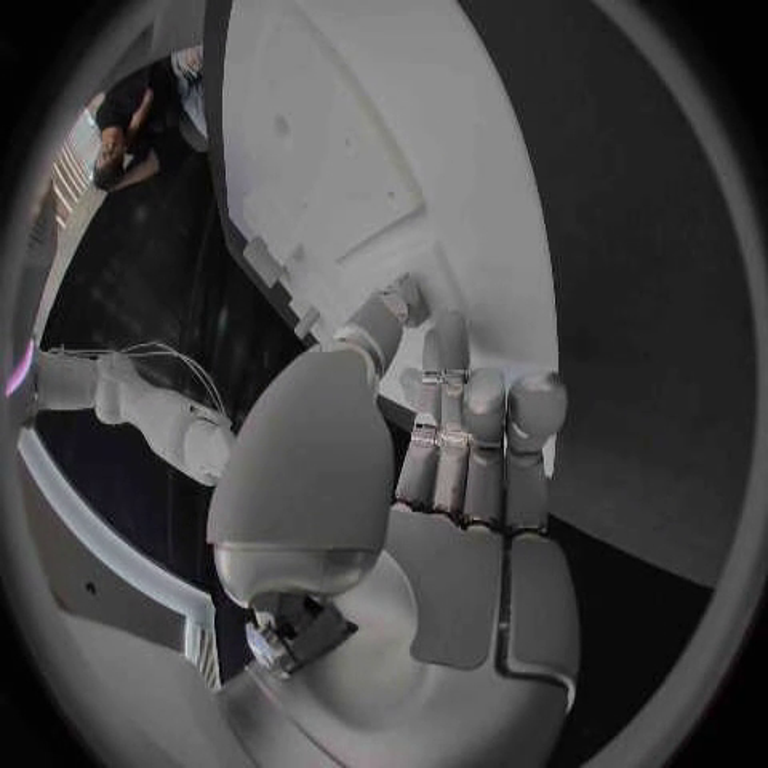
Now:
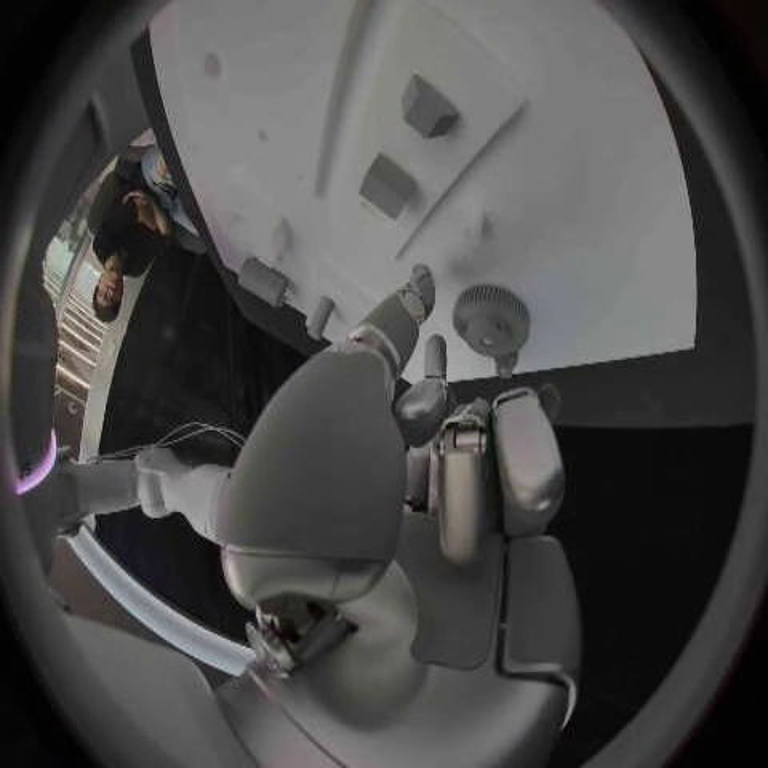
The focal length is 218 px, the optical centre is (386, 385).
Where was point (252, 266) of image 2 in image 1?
[259, 247]
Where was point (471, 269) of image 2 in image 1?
[420, 359]
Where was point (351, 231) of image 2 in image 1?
[350, 291]
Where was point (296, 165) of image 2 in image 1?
[327, 237]
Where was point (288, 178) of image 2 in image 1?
[317, 235]
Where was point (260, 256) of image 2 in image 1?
[269, 244]
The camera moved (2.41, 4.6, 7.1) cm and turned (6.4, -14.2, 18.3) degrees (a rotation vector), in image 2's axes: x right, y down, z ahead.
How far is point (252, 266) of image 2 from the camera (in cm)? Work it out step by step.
Match in image 1: (259, 247)
Lens distortion: too large to triangulate
Depth ≈ 21.7 cm
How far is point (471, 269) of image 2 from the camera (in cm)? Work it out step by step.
Match in image 1: (420, 359)
Lens distortion: too large to triangulate
Depth ≈ 13.2 cm
